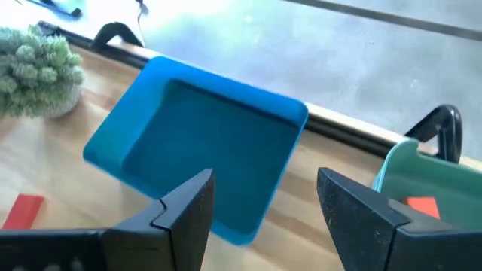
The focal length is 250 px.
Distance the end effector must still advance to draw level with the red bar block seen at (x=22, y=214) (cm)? 19.1 centimetres
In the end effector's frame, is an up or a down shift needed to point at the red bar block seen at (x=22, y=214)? Down
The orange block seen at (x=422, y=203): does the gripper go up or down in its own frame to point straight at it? Down
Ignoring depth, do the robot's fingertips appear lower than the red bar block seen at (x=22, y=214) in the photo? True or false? False
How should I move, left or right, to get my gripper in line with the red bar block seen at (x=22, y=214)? Left
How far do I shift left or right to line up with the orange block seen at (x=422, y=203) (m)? Right: 0.191 metres
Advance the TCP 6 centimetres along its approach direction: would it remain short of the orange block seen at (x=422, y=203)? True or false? True
